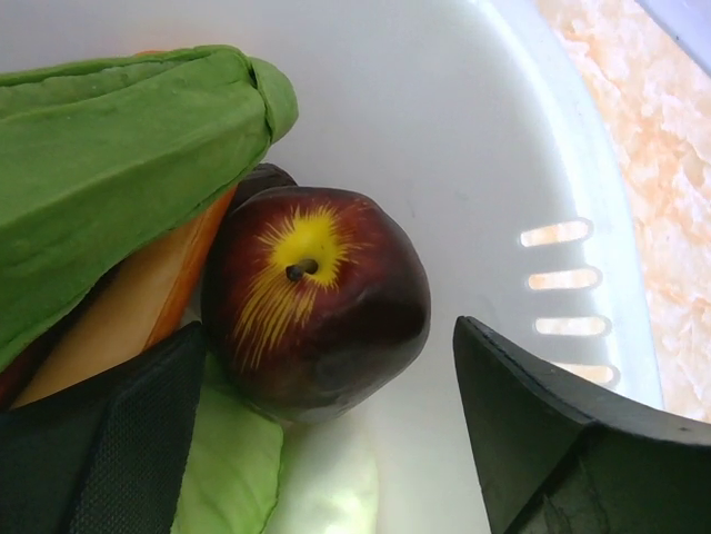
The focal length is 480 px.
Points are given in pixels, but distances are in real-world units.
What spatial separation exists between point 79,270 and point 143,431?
0.128 ft

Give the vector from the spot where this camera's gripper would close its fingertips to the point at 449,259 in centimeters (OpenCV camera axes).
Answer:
(6.1, -2.3, 13.0)

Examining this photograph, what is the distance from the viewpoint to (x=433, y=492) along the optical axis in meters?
0.260

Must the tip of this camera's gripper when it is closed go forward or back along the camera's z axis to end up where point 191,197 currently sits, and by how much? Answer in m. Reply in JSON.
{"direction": "back", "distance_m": 0.029}

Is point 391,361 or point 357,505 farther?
point 357,505

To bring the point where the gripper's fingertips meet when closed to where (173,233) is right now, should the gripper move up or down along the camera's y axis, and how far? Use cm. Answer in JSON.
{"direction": "up", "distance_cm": 2.9}

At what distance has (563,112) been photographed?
0.326 metres

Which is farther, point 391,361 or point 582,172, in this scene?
point 582,172

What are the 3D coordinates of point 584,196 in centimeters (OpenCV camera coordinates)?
(15.3, -4.7, 32.7)

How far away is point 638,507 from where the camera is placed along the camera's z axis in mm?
63

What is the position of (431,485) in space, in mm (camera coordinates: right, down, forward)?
(41, 118, 260)

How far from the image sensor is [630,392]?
32.6 cm

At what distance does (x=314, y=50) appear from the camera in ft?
0.842

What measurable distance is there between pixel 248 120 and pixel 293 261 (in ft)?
0.131

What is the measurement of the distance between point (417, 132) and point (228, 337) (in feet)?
0.619

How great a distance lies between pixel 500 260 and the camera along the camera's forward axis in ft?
0.962

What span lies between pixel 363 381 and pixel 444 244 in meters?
0.154

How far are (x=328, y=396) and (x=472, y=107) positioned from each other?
222 mm

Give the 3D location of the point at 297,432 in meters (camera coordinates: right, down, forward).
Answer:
(-0.024, 0.067, 0.193)

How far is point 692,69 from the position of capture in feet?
1.269

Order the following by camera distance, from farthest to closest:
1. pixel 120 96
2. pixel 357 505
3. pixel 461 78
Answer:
1. pixel 461 78
2. pixel 357 505
3. pixel 120 96

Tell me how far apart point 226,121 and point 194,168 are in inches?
0.58

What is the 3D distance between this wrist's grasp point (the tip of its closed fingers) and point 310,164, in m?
0.125

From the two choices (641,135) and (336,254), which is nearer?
(336,254)

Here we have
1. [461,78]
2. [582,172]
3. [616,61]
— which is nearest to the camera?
[461,78]

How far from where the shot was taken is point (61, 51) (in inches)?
8.17

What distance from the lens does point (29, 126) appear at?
10.3 cm
